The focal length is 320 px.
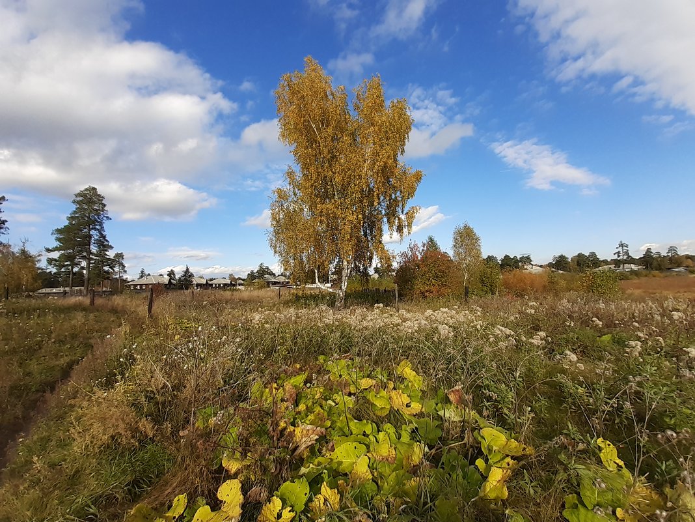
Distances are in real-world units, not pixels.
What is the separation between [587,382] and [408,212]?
12.0 meters

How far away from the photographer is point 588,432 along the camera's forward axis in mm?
2291

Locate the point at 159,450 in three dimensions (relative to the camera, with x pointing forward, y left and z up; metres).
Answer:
(2.90, 1.71, -1.72)

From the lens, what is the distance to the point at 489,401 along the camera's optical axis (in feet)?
9.09

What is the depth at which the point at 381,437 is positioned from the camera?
2160mm

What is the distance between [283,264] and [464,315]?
959 cm

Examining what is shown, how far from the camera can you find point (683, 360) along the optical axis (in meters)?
3.13

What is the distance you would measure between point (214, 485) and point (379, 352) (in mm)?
2270

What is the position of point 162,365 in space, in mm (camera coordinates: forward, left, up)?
(3898, 2258, -1278)

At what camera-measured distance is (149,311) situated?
382 inches

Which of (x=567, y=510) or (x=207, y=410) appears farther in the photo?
(x=207, y=410)

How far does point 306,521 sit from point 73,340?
1011 cm

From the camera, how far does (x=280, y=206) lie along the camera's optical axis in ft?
48.8

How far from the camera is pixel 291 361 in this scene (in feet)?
12.8

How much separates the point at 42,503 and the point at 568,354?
4.99 meters

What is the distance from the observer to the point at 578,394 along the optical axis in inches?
101

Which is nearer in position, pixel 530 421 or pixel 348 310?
pixel 530 421

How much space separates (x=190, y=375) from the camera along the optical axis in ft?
11.1

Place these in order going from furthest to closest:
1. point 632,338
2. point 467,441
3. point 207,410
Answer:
point 632,338 > point 207,410 > point 467,441

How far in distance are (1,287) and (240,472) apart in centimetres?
2750

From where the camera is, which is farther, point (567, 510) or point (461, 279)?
point (461, 279)

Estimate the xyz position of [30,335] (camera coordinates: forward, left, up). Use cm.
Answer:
(854, 848, -200)

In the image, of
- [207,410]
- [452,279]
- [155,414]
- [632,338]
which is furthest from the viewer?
[452,279]
